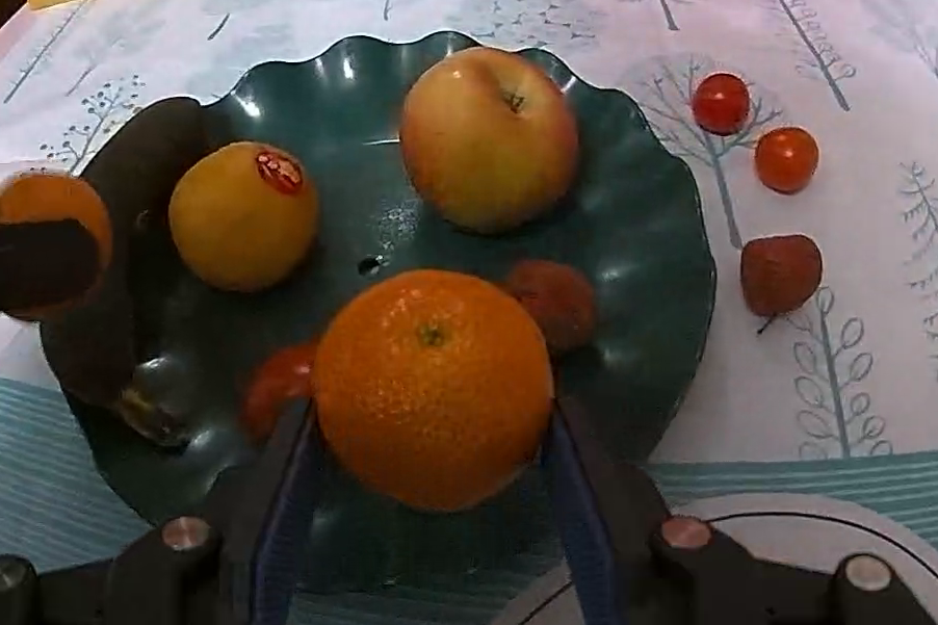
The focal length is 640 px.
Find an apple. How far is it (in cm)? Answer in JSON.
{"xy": [490, 137], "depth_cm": 20.1}
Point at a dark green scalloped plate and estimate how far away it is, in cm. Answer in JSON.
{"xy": [628, 222], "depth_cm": 22.8}
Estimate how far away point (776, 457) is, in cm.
17.7
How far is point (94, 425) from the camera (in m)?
0.183
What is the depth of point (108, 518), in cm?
18.7
